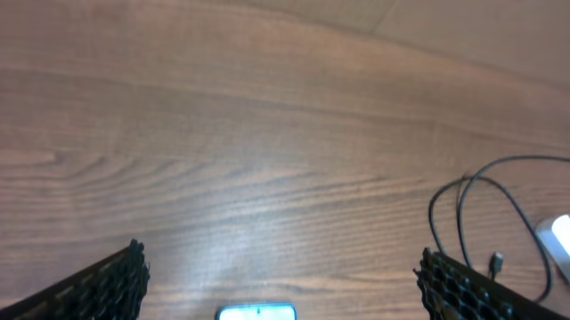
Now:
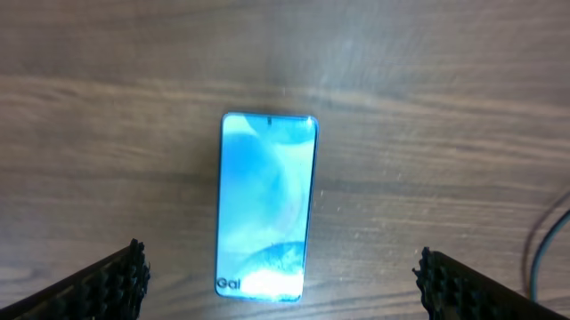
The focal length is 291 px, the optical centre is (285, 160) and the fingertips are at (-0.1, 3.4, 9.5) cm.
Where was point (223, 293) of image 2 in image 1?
out of view
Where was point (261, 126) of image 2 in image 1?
[252, 315]
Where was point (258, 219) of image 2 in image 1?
out of view
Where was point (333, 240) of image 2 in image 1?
out of view
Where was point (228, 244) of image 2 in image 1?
out of view
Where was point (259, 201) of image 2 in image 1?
out of view
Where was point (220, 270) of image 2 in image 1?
out of view
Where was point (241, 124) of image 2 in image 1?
[236, 315]
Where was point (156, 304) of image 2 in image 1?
out of view
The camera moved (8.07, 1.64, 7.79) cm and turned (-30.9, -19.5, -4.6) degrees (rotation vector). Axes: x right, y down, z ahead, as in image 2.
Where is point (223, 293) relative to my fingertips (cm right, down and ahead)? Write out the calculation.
Same point in image 1: out of view, so can't triangulate
Depth by eye ≈ 24.5 cm
Right of the camera ≈ -5.3 cm
Down from the camera ≈ 11.4 cm
Offset = (right, down, depth) - fingertips = (-5.3, 11.4, 24.5) - (-0.1, 3.4, 9.5) = (-5.2, 8.0, 15.0) cm
Would closing now pinch that exact spot? no
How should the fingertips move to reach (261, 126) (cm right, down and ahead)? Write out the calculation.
Same point in image 1: (252, 315)
Lens distortion: small
With the camera's turn undone = (252, 315) rotated by (30.9, 19.5, 4.6) degrees = (348, 146)
Parallax in x = 348 - 261 = 87 px
Pixels from centre = 348 - 285 = 63 px
Depth = (focal length × move right - pixels from centre × move ahead) / parallax = (291 × 8.07 - 63 × 7.79) / 87 = (2348.37 - 490.77) / 87 = 1857.6 / 87 = 21.4 cm
Right of the camera = (x - centre x) × depth / focal length = (261 - 285) × 21.4 / 291 = -1.8 cm
Down from the camera = (y - centre y) × depth / focal length = (126 - 160) × 21.4 / 291 = -2.5 cm
Offset = (right, down, depth) - fingertips = (-1.8, -2.5, 21.4) - (-0.1, 3.4, 9.5) = (-1.7, -5.9, 11.9) cm
Would closing now pinch that exact spot? no
